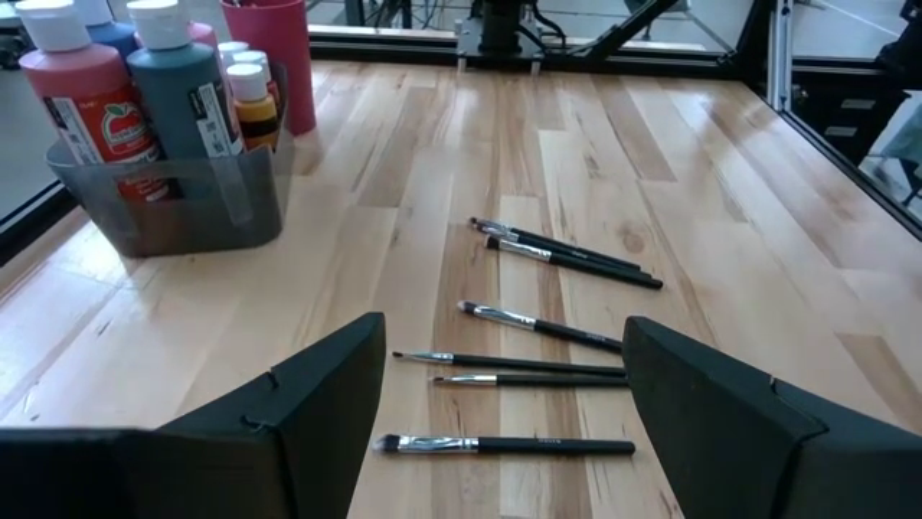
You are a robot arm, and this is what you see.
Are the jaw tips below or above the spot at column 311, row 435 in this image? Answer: In the image, the jaw tips are above the spot at column 311, row 435.
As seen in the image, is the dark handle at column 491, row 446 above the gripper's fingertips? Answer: No.
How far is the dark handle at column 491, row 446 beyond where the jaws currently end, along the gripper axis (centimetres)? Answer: Around 10.0cm to go.
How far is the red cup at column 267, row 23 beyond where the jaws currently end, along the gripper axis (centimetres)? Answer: Around 38.2cm to go.
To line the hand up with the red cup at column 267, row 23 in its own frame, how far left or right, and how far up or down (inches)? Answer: Move 7.6in to the left and 4.7in up.
